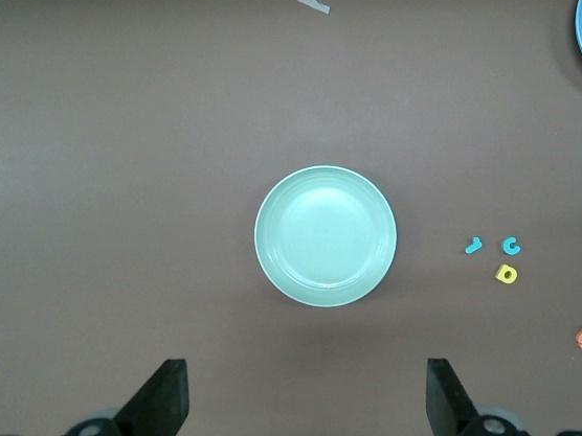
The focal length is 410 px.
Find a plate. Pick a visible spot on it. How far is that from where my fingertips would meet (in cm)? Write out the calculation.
Where the fingertips would meet: at (308, 368), depth ≈ 16.4 cm
Plate: at (325, 230), depth ≈ 58.2 cm
Ahead = object depth - fingertip depth = 58.2 - 16.4 = 41.8 cm
Right of the fingertips ≈ -0.2 cm
Down from the fingertips ≈ -4.0 cm
Straight-line distance = sqrt(ahead^2 + right^2 + down^2) = sqrt(41.8^2 + (-0.2)^2 + (-4.0)^2) = 42.0 cm
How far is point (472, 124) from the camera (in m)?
0.572
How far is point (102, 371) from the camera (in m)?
0.610
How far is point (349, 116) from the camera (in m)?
0.577
